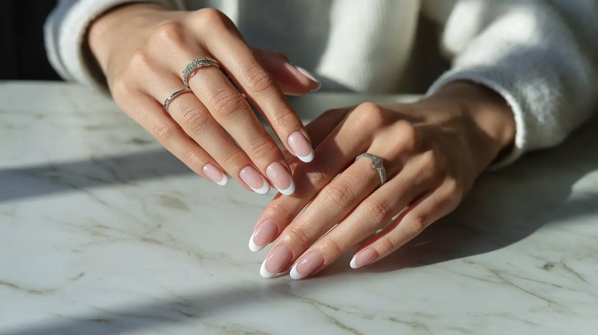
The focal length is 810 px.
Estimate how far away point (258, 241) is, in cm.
41.7
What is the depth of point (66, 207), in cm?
46.2
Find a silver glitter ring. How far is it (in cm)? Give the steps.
Position in the image: (198, 65)
Endpoints: (183, 77), (212, 58)
Size in the image = √((212 - 183)² + (77 - 58)²) = 35 px
Actual size ≈ 1.9 cm
Distance = focal length · actual size / size in the image = 810 · 1.9 / 35 = 44.0 cm
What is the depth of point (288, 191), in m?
0.423
